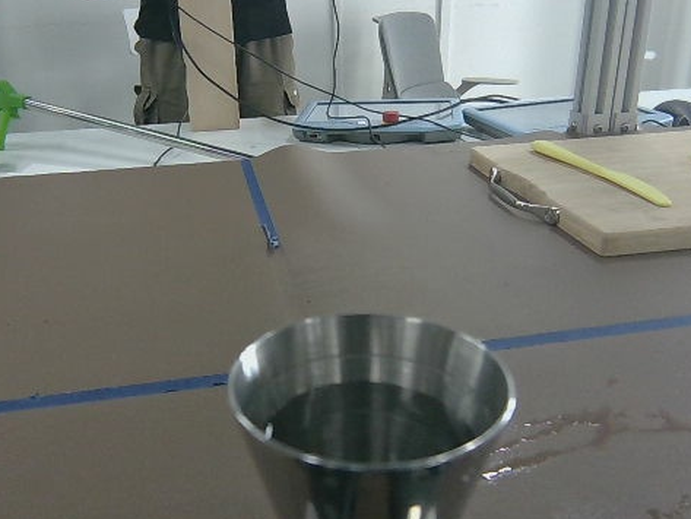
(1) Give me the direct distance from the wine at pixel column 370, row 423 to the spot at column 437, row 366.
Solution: 0.026 m.
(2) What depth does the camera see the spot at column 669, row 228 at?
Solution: 0.467 m.
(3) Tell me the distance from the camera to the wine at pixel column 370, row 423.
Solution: 0.205 m.
